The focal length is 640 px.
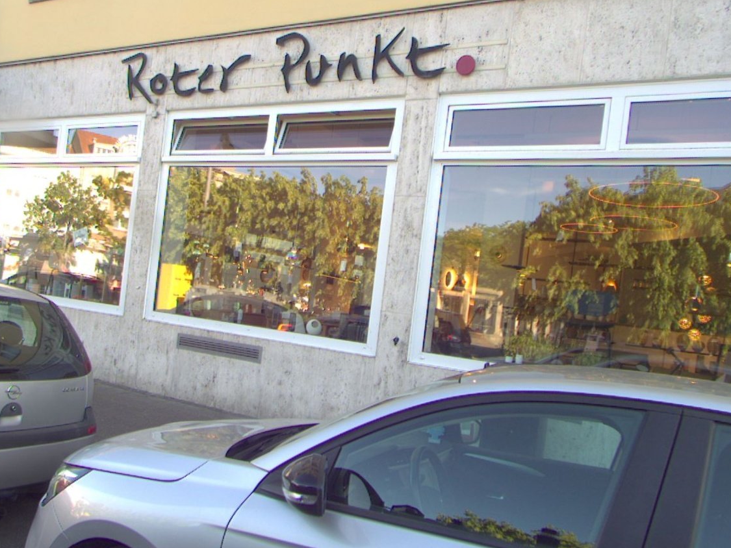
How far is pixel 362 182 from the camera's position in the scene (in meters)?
13.0

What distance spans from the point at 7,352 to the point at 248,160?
444 cm

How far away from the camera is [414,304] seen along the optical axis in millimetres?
6508

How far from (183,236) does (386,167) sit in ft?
10.6

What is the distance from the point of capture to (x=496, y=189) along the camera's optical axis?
11.9m

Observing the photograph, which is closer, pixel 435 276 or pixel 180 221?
pixel 435 276

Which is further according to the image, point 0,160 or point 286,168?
point 0,160

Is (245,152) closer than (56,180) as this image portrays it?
Yes

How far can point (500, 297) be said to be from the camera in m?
11.6

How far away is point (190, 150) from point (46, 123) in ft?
8.24

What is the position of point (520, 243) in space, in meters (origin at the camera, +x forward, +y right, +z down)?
(11.59, 2.65, -0.51)

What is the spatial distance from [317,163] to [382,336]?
199cm

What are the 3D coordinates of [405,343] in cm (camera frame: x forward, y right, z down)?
(648, 38, 67)

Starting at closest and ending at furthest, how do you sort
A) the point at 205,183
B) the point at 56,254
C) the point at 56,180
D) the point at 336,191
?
the point at 56,254
the point at 56,180
the point at 336,191
the point at 205,183

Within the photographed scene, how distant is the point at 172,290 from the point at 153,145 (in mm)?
1826

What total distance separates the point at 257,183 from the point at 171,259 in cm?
710

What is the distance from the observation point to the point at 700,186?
21.6 feet

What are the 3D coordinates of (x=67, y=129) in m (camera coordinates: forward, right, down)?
(8.94, -4.28, -2.01)

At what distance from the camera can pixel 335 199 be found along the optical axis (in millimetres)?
12263

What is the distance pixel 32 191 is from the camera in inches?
407

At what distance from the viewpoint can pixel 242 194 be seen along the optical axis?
17.0 meters

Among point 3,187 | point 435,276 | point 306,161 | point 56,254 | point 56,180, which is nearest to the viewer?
point 435,276

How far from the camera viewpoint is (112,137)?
11.9 meters
